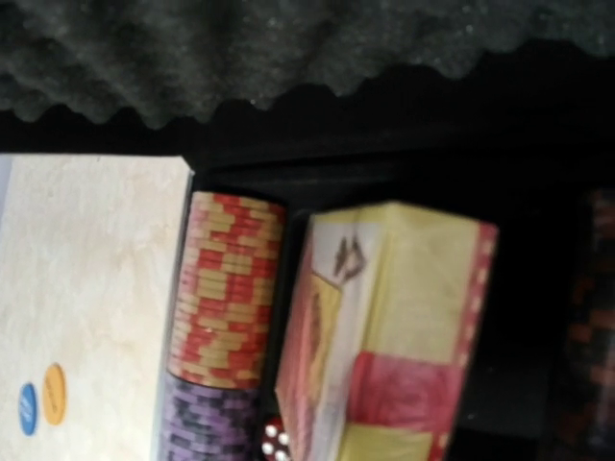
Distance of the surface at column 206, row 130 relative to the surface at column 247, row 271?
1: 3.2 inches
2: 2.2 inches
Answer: 2: 2.2 inches
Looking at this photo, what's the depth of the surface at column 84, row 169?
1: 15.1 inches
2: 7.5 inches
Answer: 1: 15.1 inches
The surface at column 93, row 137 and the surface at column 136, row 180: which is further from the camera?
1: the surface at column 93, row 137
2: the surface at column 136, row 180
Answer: 2: the surface at column 136, row 180
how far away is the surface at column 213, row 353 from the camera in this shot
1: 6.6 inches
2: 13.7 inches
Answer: 1: 6.6 inches
